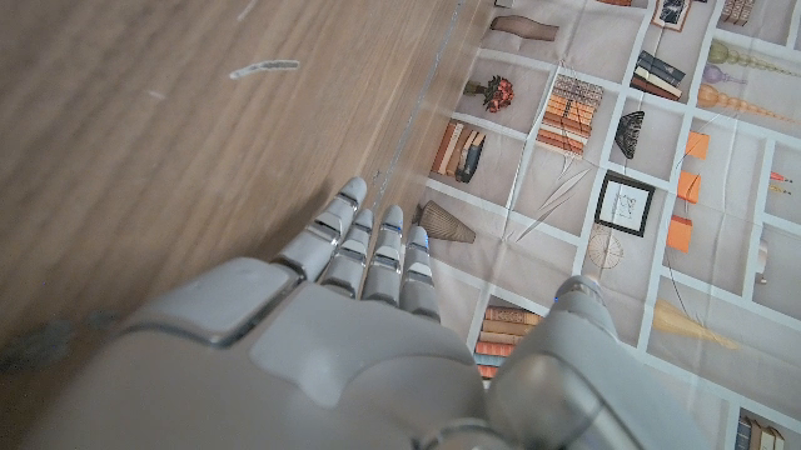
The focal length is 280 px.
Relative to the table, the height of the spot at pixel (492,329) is 0.22 meters.
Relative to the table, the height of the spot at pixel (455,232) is 0.09 meters.
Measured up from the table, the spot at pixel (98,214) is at 0.00 meters.
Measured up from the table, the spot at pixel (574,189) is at 0.30 meters.
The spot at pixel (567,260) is 0.32 meters above the table.
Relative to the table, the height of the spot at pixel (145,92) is 0.00 meters.
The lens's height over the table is 0.09 meters.
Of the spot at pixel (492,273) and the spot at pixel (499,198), the spot at pixel (499,198) is lower.
